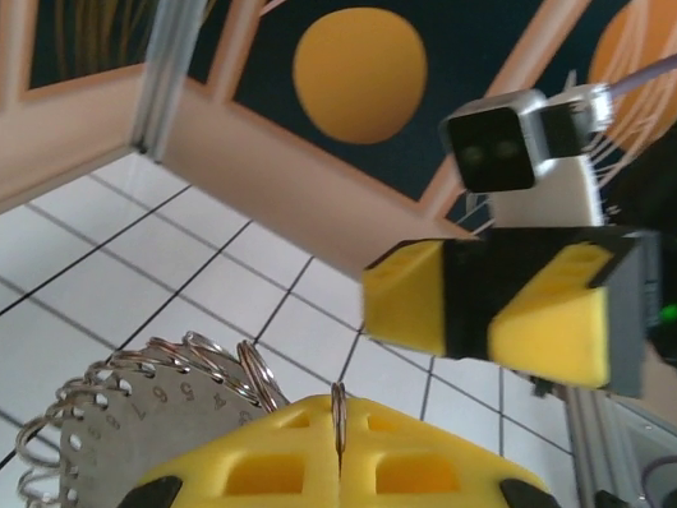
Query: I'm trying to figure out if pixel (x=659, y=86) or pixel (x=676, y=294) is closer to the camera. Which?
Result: pixel (x=676, y=294)
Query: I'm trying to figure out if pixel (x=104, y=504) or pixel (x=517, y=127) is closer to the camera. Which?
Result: pixel (x=104, y=504)
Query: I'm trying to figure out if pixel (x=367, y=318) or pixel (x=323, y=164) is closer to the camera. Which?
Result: pixel (x=367, y=318)
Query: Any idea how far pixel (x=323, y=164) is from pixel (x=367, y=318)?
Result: 540 mm
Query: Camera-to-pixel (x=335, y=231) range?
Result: 779 mm
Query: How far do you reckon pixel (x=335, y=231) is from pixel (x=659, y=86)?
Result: 453 mm
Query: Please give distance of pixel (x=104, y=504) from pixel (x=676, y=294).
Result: 300 mm
